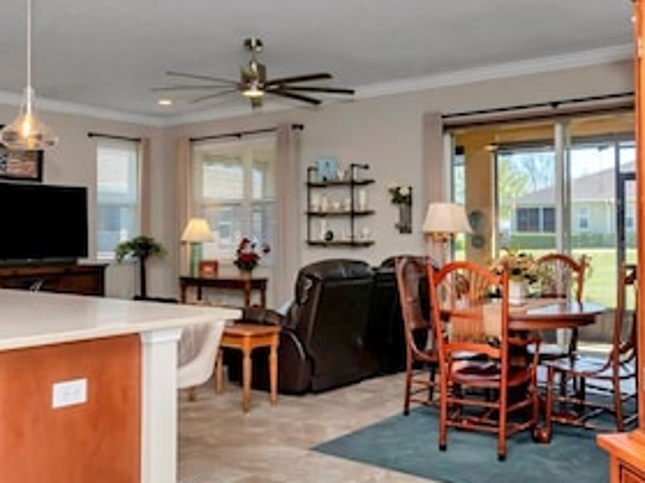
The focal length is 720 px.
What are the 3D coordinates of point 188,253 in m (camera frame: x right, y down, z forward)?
(-1.75, 0.14, 9.49)

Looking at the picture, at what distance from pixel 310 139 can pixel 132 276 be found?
300 centimetres

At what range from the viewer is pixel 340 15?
5144 millimetres

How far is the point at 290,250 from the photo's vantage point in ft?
27.3

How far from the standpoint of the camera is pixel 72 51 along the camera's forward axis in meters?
6.18

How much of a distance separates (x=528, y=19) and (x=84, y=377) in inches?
164

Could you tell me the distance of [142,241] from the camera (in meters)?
9.07

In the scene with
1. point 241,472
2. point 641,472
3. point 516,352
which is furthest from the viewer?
point 516,352

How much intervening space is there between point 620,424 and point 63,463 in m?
3.38

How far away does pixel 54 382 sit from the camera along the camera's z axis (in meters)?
2.54

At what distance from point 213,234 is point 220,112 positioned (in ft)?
5.12

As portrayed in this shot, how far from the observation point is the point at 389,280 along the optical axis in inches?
234

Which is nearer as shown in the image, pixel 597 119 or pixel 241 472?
pixel 241 472

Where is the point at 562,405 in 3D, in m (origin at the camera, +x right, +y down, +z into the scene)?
(1.68, 1.14, 5.04)

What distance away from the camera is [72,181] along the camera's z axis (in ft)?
28.6

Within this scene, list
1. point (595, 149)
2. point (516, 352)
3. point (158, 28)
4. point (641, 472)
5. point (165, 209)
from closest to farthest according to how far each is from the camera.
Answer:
point (641, 472)
point (516, 352)
point (158, 28)
point (595, 149)
point (165, 209)

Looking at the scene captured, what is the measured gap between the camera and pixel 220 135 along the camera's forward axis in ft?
29.8

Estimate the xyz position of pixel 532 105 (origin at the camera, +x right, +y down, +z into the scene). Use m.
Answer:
(1.97, -1.28, 6.64)

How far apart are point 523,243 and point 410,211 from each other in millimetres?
1192

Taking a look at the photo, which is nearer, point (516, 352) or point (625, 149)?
point (516, 352)

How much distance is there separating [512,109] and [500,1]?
81.1 inches

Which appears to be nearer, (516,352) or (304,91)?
(516,352)

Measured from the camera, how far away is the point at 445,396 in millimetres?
4233
